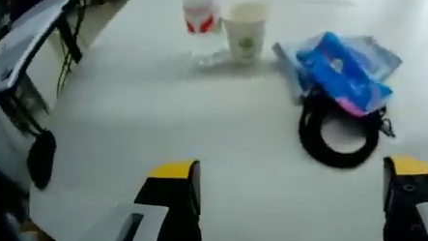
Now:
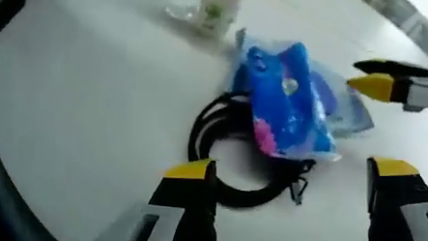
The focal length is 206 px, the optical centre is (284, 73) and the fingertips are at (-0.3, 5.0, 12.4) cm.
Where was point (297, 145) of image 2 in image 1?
[370, 100]
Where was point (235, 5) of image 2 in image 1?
[263, 28]
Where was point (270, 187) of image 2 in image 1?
[368, 138]
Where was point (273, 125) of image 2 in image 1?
[348, 96]
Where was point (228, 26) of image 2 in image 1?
[262, 47]
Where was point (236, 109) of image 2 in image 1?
[315, 101]
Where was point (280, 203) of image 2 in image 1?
[382, 144]
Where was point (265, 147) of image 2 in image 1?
[355, 112]
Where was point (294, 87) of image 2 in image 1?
[340, 64]
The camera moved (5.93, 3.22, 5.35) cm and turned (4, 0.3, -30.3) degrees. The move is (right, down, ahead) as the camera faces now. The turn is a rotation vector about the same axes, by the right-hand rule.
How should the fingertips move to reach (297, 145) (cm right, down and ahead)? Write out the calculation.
Same point in image 1: (370, 100)
Lens distortion: too large to triangulate
Estimated depth ≈ 18.1 cm
Right of the camera ≈ 1.1 cm
Down from the camera ≈ 6.6 cm
From the fingertips = (right, down, depth) - fingertips = (1.1, 6.6, 18.1) - (-0.3, 5.0, 12.4) = (1.4, 1.6, 5.7) cm
Between the fingers? no
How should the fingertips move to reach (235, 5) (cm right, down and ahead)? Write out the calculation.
Same point in image 1: (263, 28)
Lens distortion: too large to triangulate
Estimated depth ≈ 24.0 cm
Right of the camera ≈ -6.2 cm
Down from the camera ≈ -8.5 cm
From the fingertips = (right, down, depth) - fingertips = (-6.2, -8.5, 24.0) - (-0.3, 5.0, 12.4) = (-5.9, -13.5, 11.6) cm
Between the fingers? no
